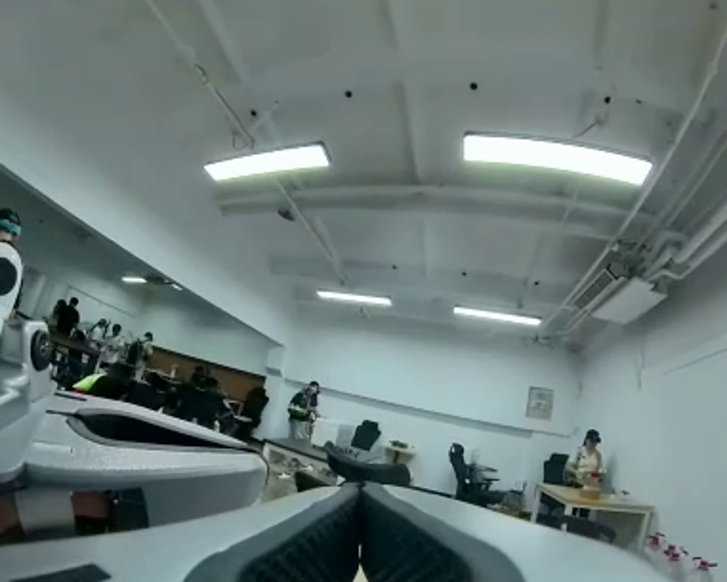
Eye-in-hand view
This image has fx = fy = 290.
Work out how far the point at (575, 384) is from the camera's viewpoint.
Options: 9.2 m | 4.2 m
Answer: 4.2 m
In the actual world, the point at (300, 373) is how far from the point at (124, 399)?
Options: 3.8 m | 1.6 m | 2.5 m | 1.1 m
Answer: 3.8 m
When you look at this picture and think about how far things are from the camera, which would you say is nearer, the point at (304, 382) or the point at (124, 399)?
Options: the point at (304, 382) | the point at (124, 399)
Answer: the point at (124, 399)
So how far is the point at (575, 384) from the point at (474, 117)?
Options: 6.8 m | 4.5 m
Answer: 4.5 m
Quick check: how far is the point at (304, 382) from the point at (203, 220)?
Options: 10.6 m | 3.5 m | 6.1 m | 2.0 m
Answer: 3.5 m
